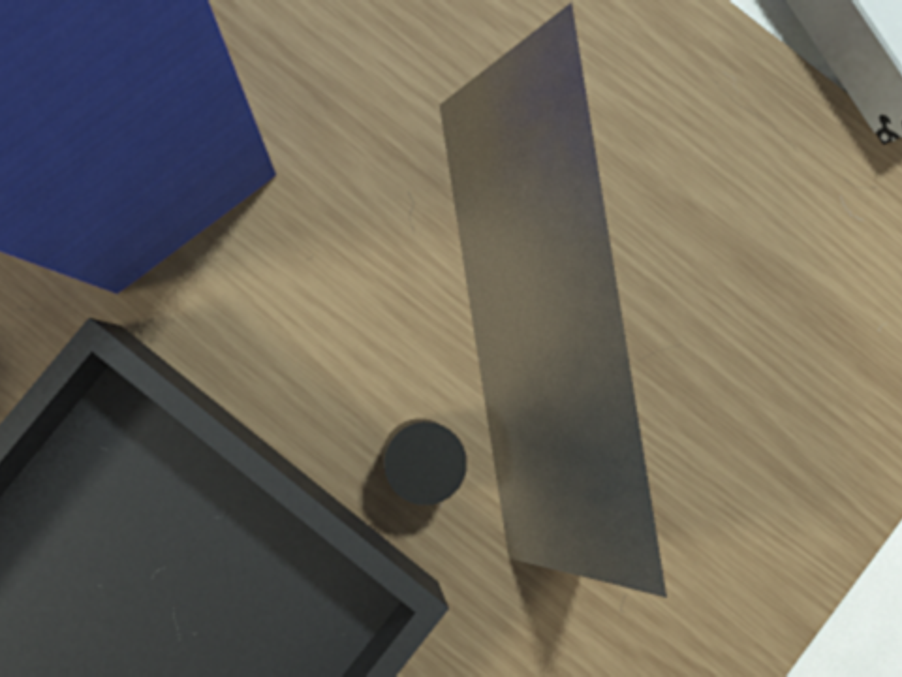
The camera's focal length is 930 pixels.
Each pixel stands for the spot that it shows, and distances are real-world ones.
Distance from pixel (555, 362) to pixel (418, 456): 40 millimetres
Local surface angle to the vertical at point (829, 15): 0 degrees
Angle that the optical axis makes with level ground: 84 degrees
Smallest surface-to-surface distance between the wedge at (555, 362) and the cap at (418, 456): 9 millimetres
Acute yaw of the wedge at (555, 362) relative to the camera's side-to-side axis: 81 degrees
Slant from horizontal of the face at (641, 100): 0 degrees
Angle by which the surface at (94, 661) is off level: 0 degrees
